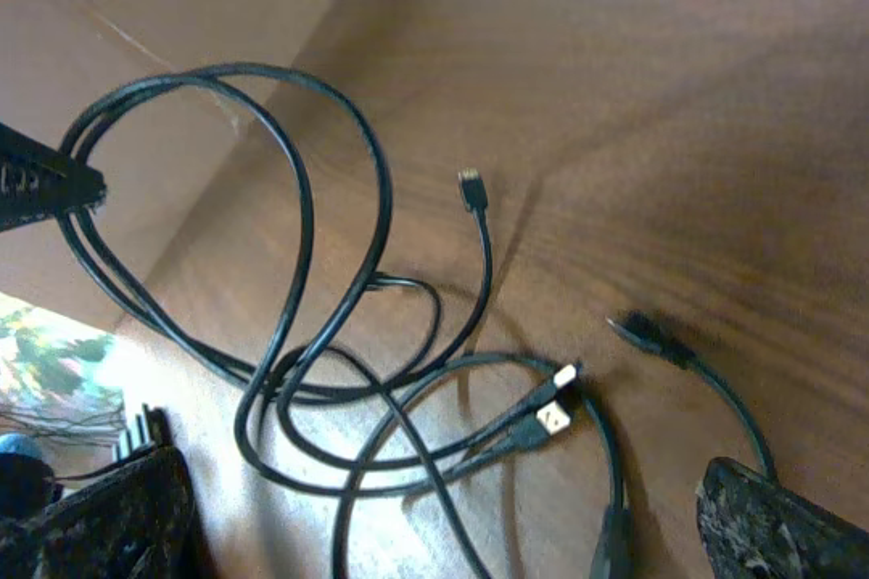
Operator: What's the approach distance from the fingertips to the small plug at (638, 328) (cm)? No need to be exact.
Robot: Around 15 cm to go.
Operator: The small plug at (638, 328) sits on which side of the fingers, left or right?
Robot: Right, I think.
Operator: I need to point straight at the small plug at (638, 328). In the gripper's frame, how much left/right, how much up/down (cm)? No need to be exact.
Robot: It's 9 cm right and 5 cm down in the gripper's frame.
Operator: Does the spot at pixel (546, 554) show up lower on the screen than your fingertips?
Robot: Yes.
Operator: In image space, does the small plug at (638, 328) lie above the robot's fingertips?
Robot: Yes.
